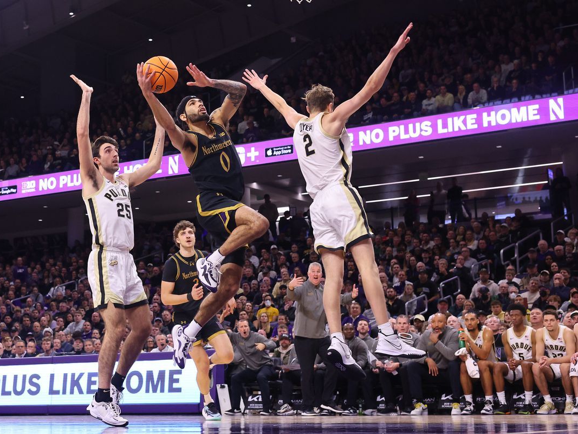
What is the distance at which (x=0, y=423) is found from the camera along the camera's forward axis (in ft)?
31.1

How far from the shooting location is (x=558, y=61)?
16776 mm

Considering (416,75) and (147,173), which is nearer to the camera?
(147,173)

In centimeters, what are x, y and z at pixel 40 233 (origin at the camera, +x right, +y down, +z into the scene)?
(-1146, 76, 3217)

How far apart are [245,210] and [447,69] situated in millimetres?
14581

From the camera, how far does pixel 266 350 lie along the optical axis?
472 inches

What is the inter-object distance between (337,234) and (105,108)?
2301 centimetres

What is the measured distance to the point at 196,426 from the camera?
7390 millimetres

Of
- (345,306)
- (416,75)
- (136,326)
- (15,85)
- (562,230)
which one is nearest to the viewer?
(136,326)

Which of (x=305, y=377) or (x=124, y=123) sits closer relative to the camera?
(x=305, y=377)

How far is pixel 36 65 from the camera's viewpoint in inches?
1224

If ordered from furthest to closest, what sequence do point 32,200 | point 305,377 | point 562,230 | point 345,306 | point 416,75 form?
point 32,200, point 416,75, point 562,230, point 345,306, point 305,377

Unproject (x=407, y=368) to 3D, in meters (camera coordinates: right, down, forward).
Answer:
(1.79, 2.27, 10.59)

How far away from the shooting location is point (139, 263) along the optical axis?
894 inches

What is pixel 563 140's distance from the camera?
18918 mm

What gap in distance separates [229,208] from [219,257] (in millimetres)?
508

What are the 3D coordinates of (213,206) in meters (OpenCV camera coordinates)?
(-0.72, -0.10, 6.68)

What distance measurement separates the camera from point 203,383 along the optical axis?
9.07 m

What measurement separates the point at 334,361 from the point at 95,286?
267cm

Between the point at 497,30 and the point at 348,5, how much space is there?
8388 mm

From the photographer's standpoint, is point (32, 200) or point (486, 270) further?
point (32, 200)

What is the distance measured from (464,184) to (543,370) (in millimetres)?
13766

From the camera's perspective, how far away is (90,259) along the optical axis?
7.22m
